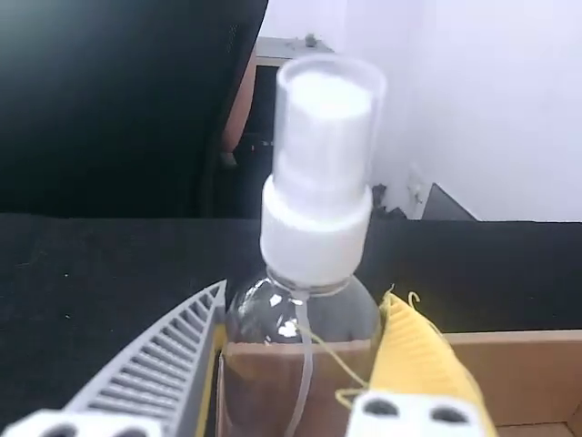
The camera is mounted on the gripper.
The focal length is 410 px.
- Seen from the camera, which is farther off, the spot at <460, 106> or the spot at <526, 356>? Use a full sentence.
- As for the spot at <460, 106> and the spot at <526, 356>, the farther away is the spot at <460, 106>.
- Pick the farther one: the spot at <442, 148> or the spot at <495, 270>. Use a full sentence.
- In terms of distance to the camera, between the spot at <442, 148> and the spot at <495, 270> the larger belongs to the spot at <442, 148>.
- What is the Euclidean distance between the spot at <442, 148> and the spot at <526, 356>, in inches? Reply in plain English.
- Straight-line distance, the spot at <442, 148> to the spot at <526, 356>: 43 in.
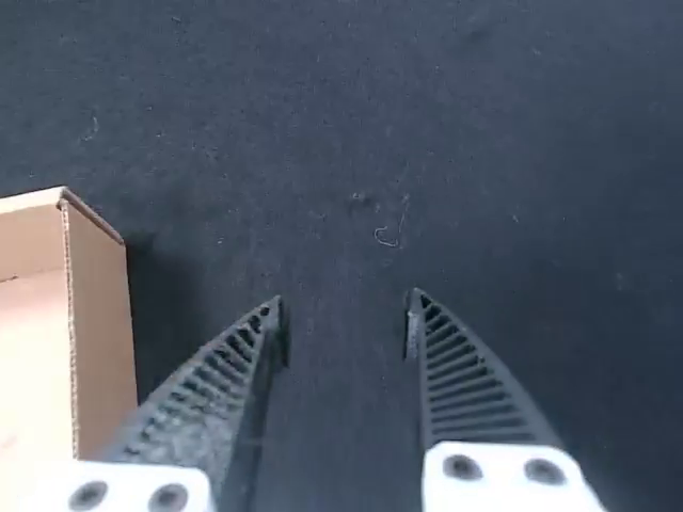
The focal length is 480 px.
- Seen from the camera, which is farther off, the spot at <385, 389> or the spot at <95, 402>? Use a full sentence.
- As for the spot at <385, 389> and the spot at <95, 402>, the farther away is the spot at <385, 389>.
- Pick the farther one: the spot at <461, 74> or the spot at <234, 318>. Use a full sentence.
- In terms of distance to the camera, between the spot at <461, 74> and the spot at <234, 318> the larger belongs to the spot at <461, 74>.
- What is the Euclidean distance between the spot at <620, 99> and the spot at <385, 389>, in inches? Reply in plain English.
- Straight-line distance, the spot at <620, 99> to the spot at <385, 389>: 7 in.
